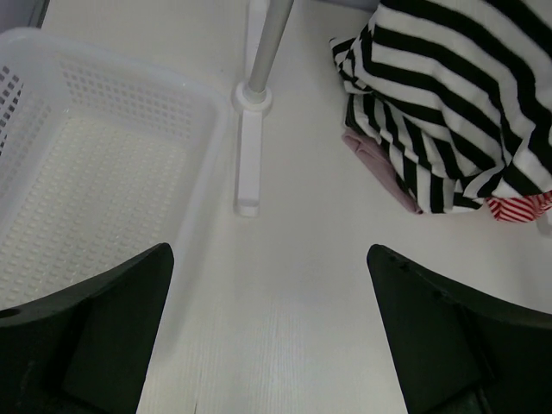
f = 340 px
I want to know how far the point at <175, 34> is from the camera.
roughly 526 mm
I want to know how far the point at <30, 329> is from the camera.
roughly 63 mm
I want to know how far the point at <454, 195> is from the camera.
roughly 477 mm
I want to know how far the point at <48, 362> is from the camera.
roughly 68 mm
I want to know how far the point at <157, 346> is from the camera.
roughly 401 mm
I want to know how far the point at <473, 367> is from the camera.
roughly 74 mm
